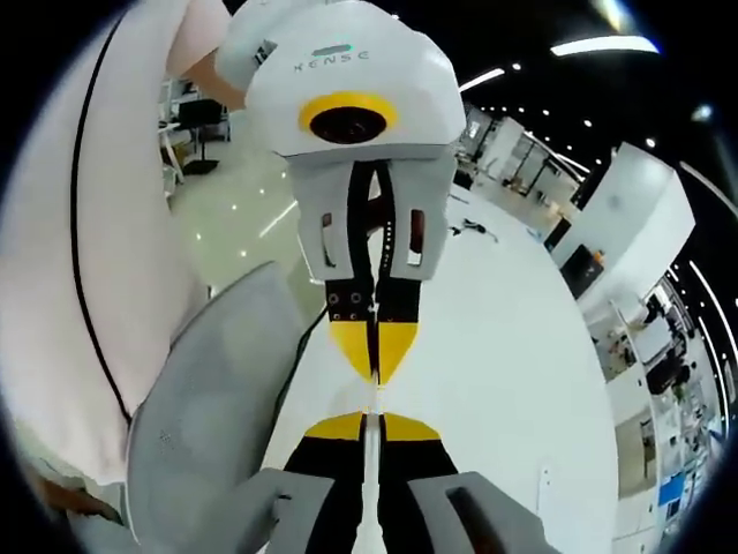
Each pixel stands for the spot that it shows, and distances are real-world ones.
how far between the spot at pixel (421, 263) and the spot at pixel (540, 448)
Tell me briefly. roughly 0.611 metres
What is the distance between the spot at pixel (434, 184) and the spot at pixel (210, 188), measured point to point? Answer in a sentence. I get 3.306 metres.
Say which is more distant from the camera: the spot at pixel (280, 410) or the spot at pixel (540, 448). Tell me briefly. The spot at pixel (540, 448), I'd say.
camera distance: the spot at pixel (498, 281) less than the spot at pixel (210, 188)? Yes.
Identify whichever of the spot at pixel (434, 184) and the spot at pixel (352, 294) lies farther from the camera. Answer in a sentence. It would be the spot at pixel (352, 294).
